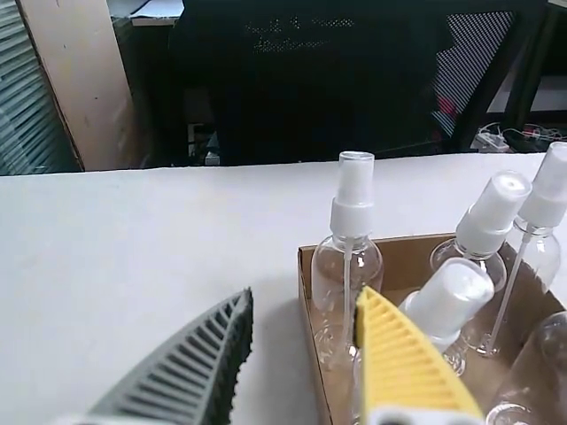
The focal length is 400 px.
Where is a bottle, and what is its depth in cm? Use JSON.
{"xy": [347, 261], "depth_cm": 23.0}
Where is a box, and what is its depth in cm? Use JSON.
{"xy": [406, 254], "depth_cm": 31.5}
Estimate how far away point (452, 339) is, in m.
0.153
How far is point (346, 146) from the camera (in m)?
0.673
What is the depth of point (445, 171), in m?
0.501
